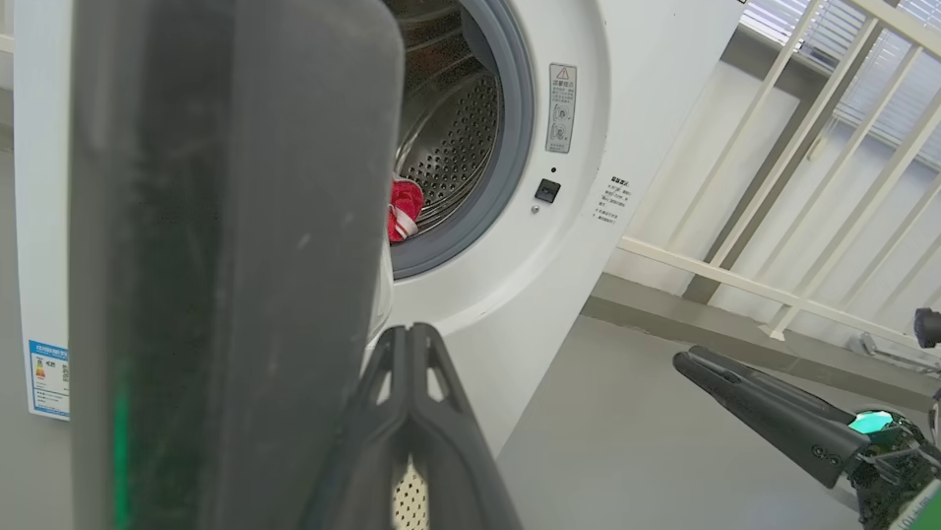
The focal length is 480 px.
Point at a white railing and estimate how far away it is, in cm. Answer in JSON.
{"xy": [797, 293], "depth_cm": 139.4}
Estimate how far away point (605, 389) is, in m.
1.06
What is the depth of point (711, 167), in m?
1.31
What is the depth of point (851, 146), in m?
1.20
